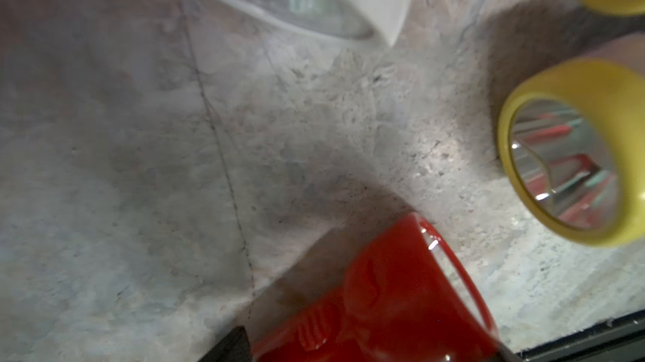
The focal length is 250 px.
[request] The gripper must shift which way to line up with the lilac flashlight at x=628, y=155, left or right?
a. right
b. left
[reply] a
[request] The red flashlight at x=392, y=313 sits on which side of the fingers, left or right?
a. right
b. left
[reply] a
